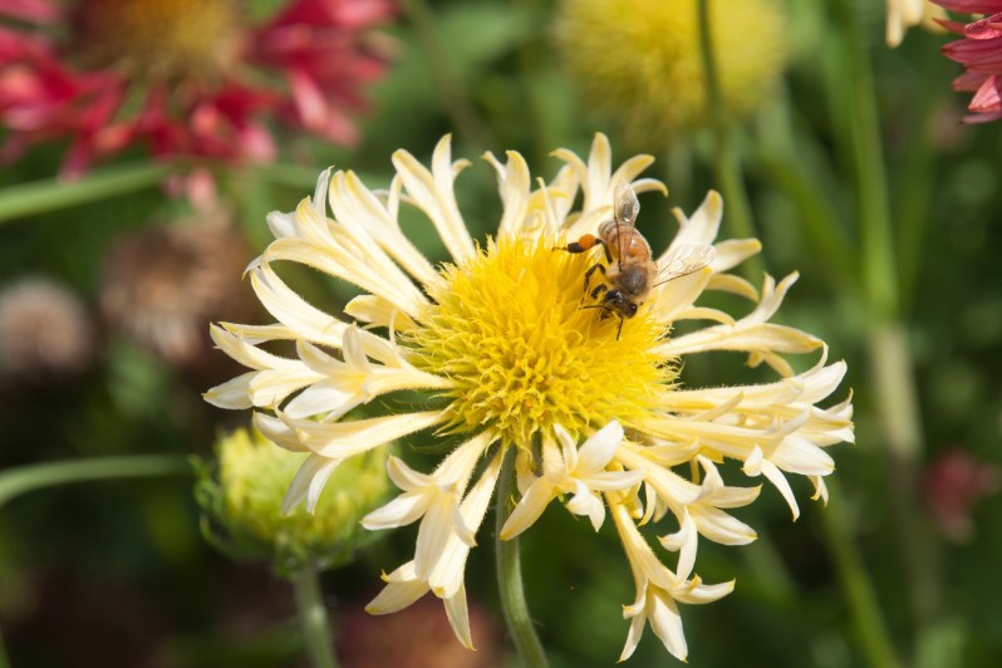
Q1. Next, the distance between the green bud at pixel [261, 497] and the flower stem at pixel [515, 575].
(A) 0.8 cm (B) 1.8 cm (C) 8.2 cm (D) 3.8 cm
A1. D

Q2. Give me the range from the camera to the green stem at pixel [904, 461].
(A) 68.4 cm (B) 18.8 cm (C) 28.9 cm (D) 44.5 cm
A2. C

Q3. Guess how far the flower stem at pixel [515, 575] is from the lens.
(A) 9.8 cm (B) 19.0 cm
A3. B

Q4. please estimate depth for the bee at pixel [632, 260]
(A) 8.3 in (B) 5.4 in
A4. A

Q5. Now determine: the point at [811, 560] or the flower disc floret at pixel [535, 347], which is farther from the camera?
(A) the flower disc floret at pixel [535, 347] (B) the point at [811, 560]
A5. B

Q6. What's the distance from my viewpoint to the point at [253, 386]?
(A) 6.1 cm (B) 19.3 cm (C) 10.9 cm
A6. B

